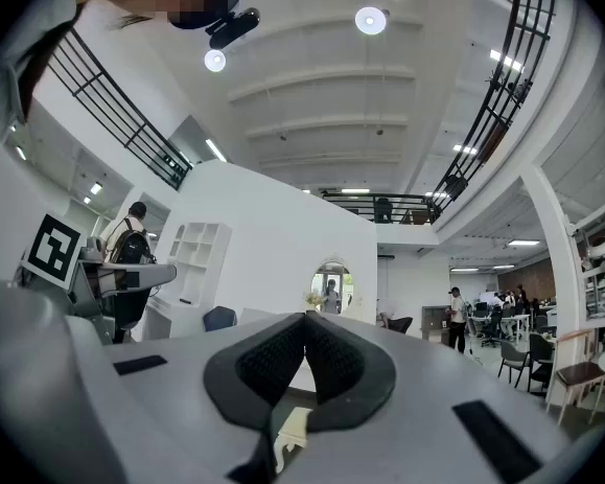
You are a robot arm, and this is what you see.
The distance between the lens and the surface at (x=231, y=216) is 2.32 m.
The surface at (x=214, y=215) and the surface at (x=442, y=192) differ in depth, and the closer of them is the surface at (x=214, y=215).
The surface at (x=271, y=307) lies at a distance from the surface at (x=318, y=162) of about 5.56 m.
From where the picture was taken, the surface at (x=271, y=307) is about 1.71 m away.
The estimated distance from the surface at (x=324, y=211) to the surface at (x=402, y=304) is 3.70 m.
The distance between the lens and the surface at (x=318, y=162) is 5.65 m.
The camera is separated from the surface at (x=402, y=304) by 3.75 m.
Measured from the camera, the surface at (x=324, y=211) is 1.97 m away.
